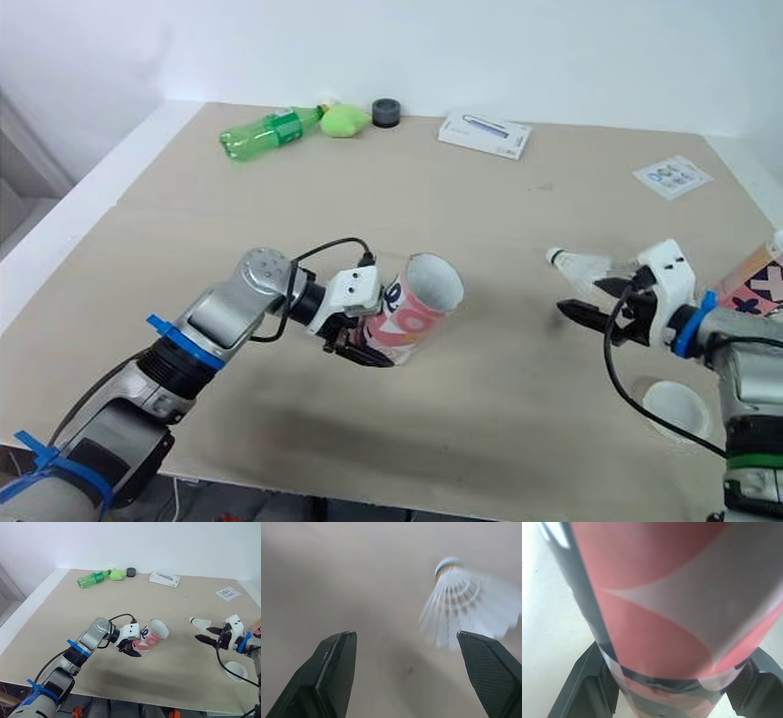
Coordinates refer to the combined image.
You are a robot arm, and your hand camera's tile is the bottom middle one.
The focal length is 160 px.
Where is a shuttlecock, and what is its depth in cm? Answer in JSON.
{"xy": [468, 612], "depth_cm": 14.9}
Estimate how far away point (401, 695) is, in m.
0.098
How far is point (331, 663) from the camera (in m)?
0.063
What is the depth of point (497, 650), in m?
0.069
